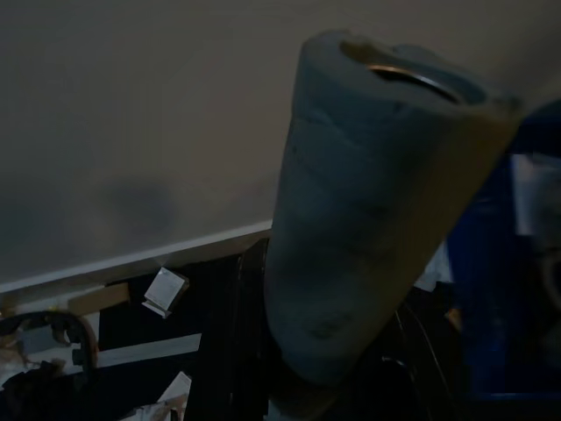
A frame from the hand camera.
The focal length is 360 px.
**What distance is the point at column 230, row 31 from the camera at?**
28.8 cm.

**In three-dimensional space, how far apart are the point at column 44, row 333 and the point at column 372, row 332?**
78.9 cm.

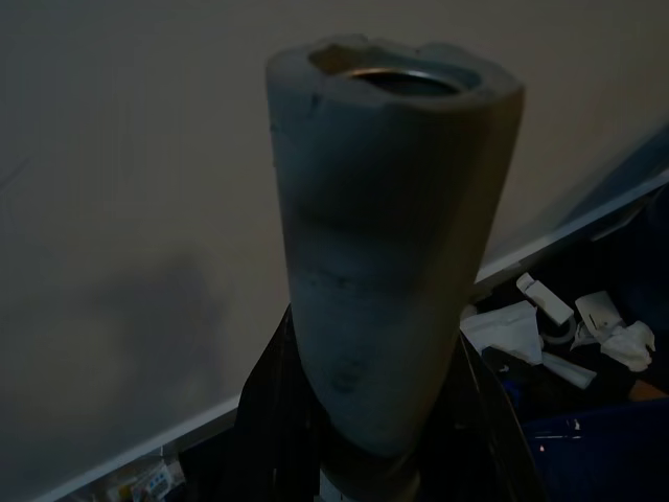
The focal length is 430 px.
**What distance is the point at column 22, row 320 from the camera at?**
31.3 cm.

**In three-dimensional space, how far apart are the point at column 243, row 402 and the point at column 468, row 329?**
60.8 cm.

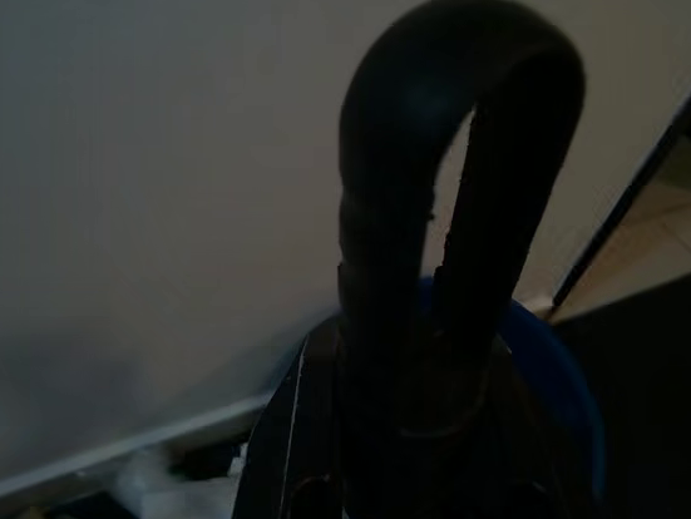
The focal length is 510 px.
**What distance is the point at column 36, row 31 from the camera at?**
26.5 cm.

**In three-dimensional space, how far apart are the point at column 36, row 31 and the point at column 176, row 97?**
8.0 cm.

